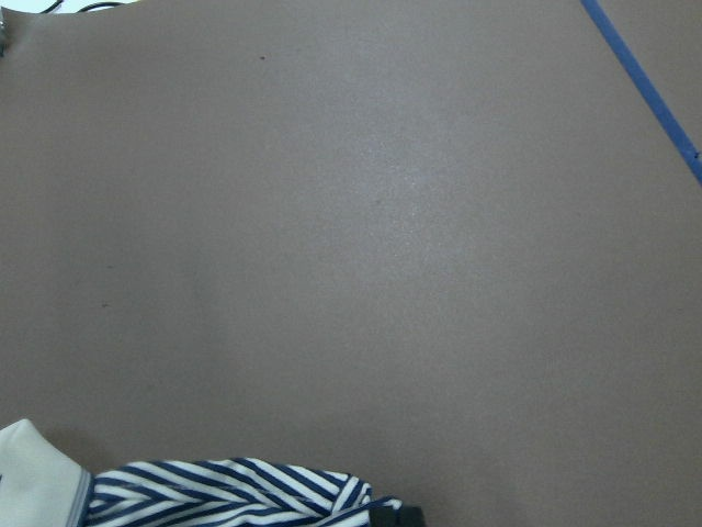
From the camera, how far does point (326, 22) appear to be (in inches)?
13.13

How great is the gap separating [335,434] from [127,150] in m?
0.201

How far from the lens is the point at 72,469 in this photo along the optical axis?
22.2cm

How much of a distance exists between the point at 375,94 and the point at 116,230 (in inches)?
6.64

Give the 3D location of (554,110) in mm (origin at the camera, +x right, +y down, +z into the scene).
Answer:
(119, -90, 300)

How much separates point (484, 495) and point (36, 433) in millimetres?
200

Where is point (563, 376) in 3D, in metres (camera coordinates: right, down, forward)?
(0.099, 0.054, 0.239)

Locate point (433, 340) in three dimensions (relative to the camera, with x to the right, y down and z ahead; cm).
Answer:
(4.0, 3.9, 24.8)

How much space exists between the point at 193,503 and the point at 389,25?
11.65 inches

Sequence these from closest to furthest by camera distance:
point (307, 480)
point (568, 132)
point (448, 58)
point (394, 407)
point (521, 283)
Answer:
point (307, 480) < point (394, 407) < point (521, 283) < point (568, 132) < point (448, 58)

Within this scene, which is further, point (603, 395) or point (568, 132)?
point (568, 132)

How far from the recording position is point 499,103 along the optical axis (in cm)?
30.3

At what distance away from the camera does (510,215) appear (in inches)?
10.77

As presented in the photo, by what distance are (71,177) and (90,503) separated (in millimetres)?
177

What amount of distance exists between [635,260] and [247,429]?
0.211m

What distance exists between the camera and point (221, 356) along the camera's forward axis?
0.248 metres

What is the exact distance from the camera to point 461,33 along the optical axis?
1.070 ft

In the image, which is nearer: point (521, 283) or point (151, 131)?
point (521, 283)

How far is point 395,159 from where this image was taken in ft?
0.951

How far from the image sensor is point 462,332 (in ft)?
0.817

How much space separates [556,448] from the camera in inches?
8.91

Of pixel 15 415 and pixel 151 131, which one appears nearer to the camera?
pixel 15 415

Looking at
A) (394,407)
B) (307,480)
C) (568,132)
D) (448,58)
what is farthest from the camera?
(448,58)
